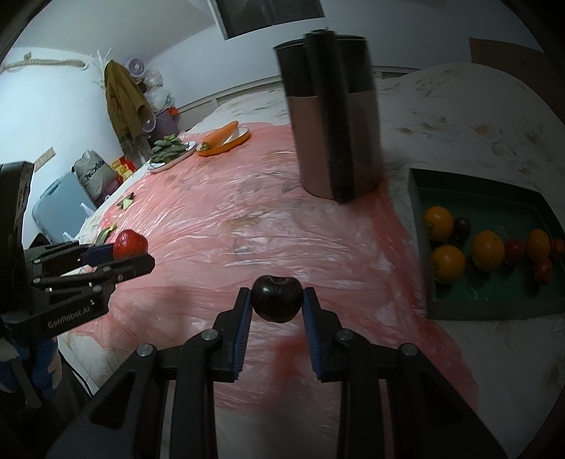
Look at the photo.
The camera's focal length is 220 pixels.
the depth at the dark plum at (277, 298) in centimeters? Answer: It's roughly 10.8 cm from the lens.
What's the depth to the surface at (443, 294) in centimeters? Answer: Close to 15.8 cm.
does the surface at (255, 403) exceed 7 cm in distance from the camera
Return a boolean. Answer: True
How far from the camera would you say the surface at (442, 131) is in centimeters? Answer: Approximately 39.0 cm.
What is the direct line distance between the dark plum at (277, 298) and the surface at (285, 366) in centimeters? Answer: Around 7.4 cm, point to point.
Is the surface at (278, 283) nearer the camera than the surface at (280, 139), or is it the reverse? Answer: Should be the surface at (278, 283).
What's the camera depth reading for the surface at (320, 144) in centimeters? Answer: Around 26.8 cm.
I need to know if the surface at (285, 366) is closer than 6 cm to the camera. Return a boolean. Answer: False
